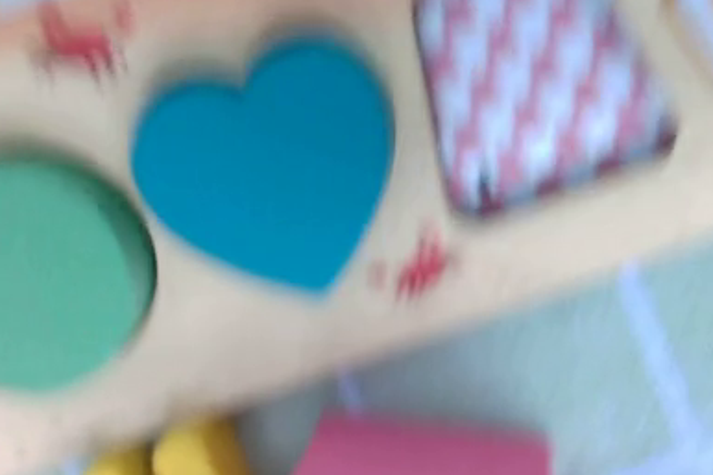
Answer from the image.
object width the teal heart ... 0.03 metres
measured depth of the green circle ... 0.16 metres
